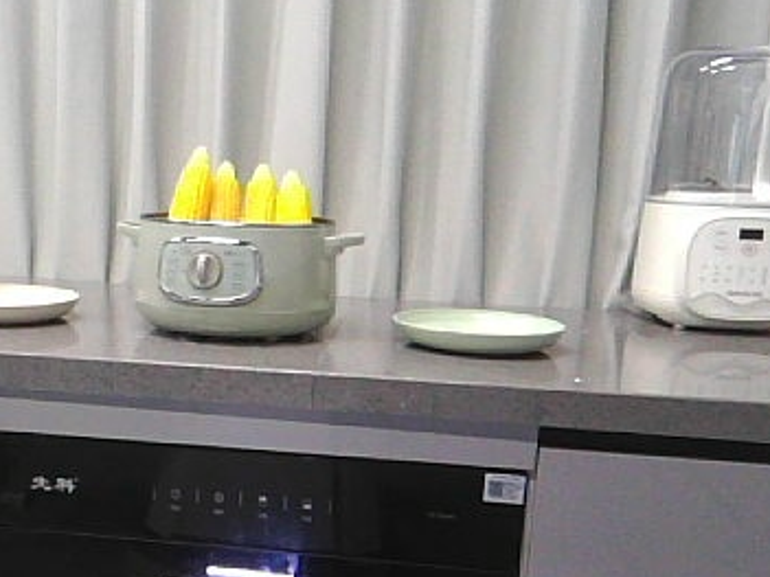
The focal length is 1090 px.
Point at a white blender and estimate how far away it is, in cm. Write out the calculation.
Location: (727, 216)
Edge pixels: (716, 324), (739, 51)
Size in pixels = sqrt((739 - 716)**2 + (324 - 51)**2) = 274 px
Actual size ~ 35.5 cm
Depth = focal length * actual size / size in pixels = 1090 * 35.5 / 274 = 141.2 cm
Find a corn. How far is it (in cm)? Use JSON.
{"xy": [257, 183], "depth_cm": 138.0}
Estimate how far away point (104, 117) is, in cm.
172.5
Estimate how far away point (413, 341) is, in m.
1.245
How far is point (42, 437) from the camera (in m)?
1.173
